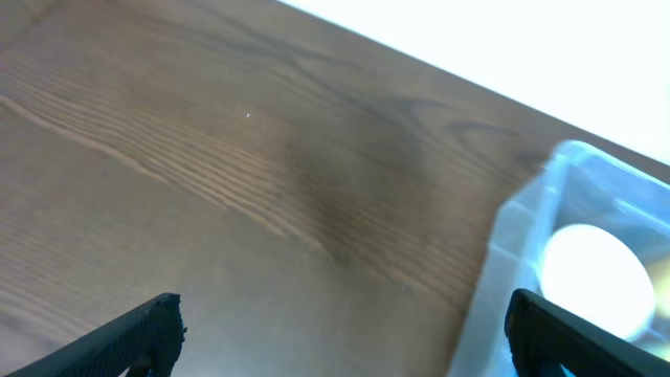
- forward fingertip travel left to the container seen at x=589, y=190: 10 inches.
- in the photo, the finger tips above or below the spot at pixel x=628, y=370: Above.
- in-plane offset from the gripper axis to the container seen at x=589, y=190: Right by 11 inches / down by 4 inches.
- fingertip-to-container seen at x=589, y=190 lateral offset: Right by 11 inches.
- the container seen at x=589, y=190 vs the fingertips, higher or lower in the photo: Higher.
